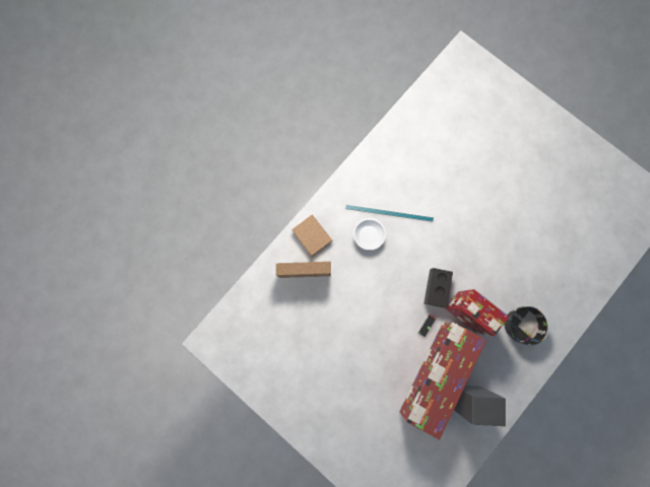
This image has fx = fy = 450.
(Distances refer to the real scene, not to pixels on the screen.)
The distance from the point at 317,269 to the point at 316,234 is 4.6 inches.
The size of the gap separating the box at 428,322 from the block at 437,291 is 0.9 inches.
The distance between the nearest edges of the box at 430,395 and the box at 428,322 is 0.8 inches.
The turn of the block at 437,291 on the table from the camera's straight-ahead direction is 15 degrees.
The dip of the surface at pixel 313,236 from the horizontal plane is 0 degrees.
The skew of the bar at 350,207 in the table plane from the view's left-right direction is 9 degrees.
